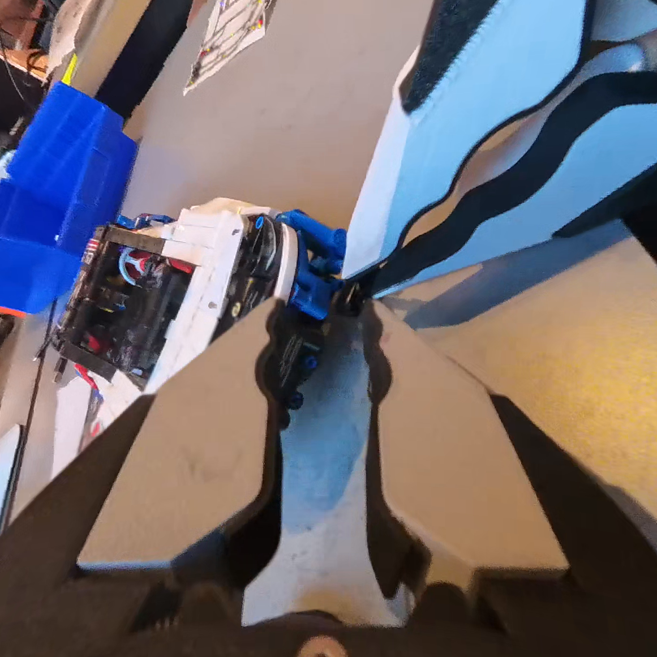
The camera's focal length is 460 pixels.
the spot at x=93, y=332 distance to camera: 10 in.
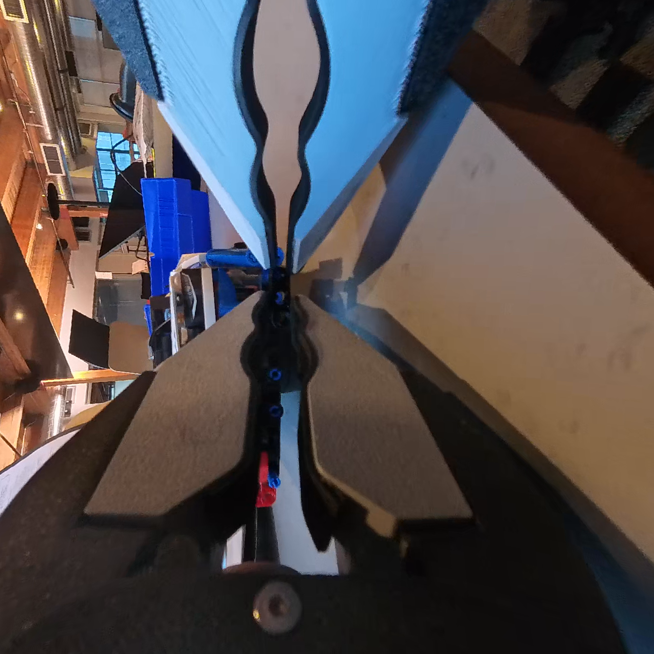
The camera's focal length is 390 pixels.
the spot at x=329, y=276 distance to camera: 7 in.
